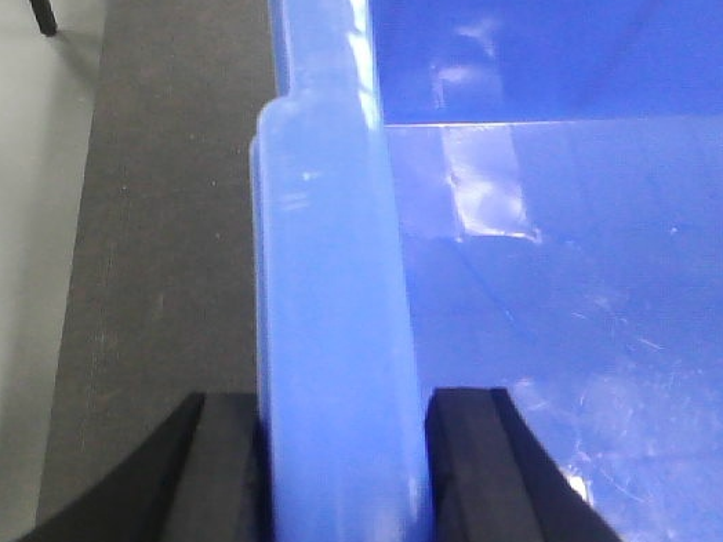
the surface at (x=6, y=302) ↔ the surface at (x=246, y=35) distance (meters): 1.193
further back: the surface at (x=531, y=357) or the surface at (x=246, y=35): surface at (x=246, y=35)
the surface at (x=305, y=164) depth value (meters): 0.100
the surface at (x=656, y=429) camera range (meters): 0.290
